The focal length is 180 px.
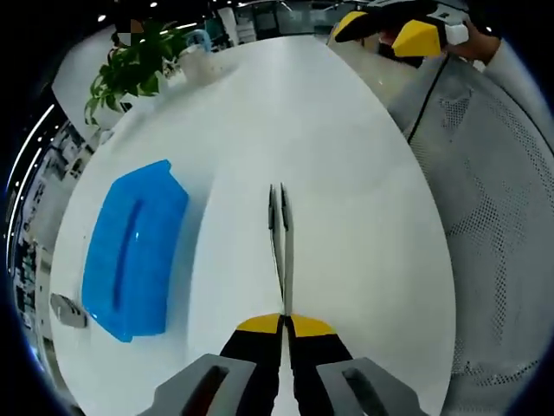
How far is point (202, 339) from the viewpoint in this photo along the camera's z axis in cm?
12.4

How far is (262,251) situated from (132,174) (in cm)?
18.6

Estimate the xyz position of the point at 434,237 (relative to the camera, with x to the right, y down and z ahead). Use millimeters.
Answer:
(144, 12, 134)

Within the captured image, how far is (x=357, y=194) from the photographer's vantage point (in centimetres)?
16.4

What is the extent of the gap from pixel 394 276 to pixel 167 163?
234 millimetres

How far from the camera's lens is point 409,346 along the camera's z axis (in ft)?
0.33

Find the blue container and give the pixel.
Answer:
[134, 247]

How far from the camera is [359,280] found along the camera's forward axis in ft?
0.43

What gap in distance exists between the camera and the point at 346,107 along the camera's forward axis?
0.23 m

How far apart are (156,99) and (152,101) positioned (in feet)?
0.06

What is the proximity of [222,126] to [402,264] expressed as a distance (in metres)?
0.30

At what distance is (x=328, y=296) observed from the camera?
0.13 m

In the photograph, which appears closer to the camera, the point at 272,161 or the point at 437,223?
the point at 437,223

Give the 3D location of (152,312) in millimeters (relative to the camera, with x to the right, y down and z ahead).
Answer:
(-112, 74, 110)

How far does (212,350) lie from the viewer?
0.12m

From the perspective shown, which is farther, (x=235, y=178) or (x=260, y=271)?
(x=235, y=178)

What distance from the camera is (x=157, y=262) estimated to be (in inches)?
5.05
